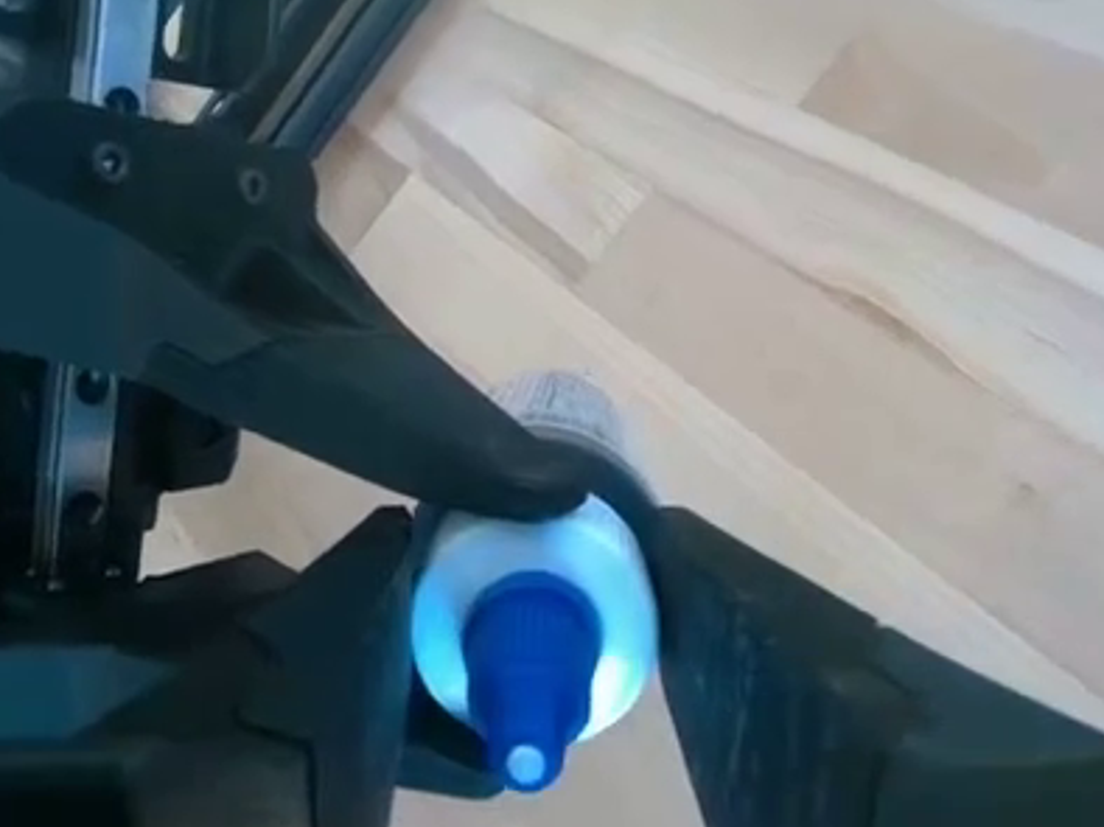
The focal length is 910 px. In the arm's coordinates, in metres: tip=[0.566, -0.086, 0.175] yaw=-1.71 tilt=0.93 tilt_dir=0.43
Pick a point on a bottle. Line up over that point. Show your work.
Bottle: at (530, 606)
Going straight down, the gripper lands at: (544, 551)
Error right in the picture ≈ 0.007 m
Error up in the picture ≈ -0.009 m
Picture right, in the arm's axes = (cos(yaw), sin(yaw)) = (cos(-1.71), sin(-1.71)) = (-0.139, -0.990)
Picture up, in the arm's axes = (-sin(yaw), cos(yaw)) = (0.990, -0.139)
Move = error right · picture right + error up · picture up = 0.007 · (-0.139, -0.990) + (-0.009) · (0.990, -0.139) = (-0.010, -0.006) m
New position = tip + move = (0.566, -0.086) + (-0.010, -0.006) = (0.556, -0.092) m
Length of the move = √((-0.010)² + (-0.006)²) = 0.012 m
Lined up before moving (within 0.02 m)? 0.012 < 0.02, so yes
